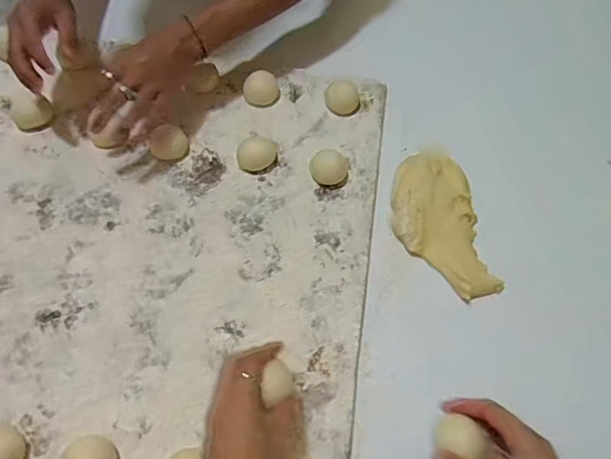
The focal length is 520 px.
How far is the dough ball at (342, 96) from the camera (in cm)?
71.9
